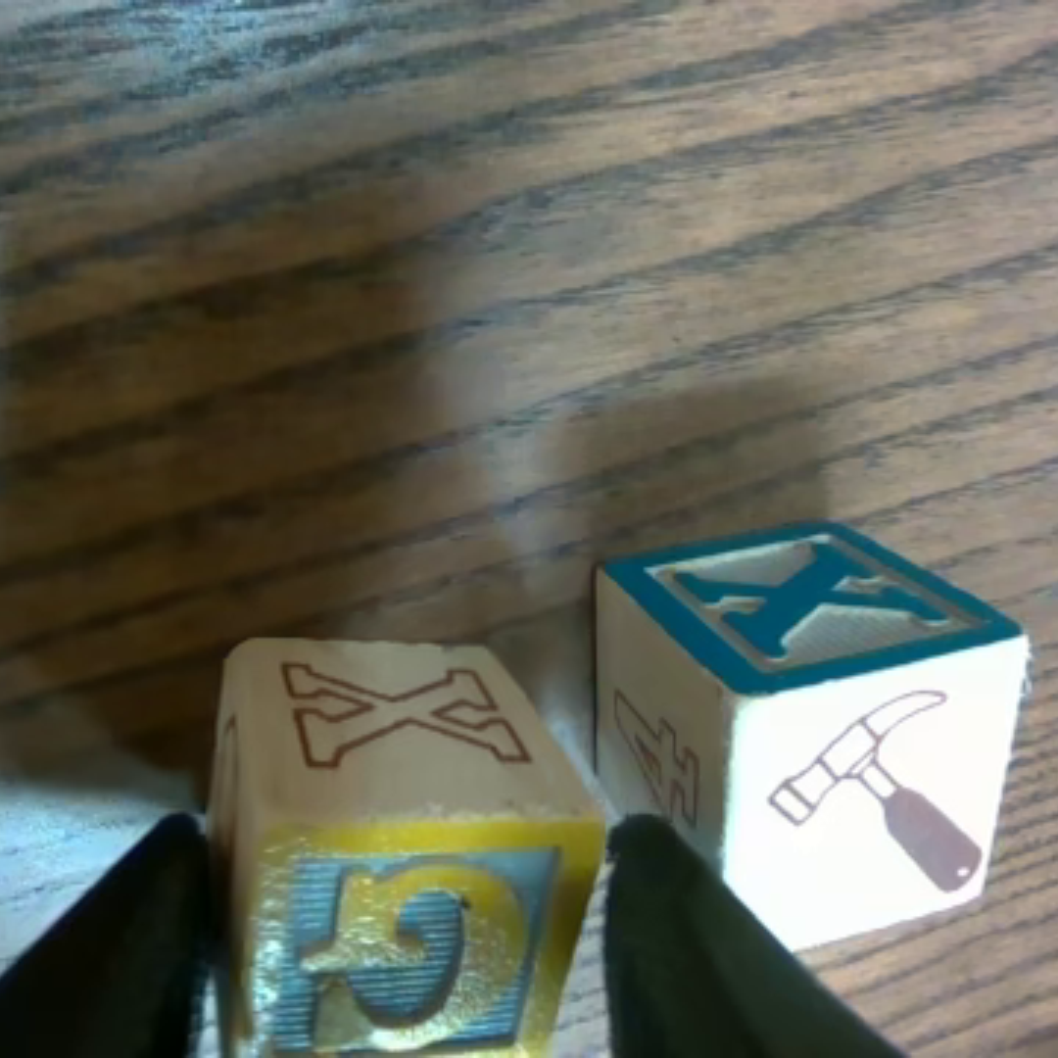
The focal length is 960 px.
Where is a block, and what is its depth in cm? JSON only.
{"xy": [809, 674], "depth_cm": 8.2}
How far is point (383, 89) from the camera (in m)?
0.083
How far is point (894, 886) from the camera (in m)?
0.091
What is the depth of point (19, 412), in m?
0.085
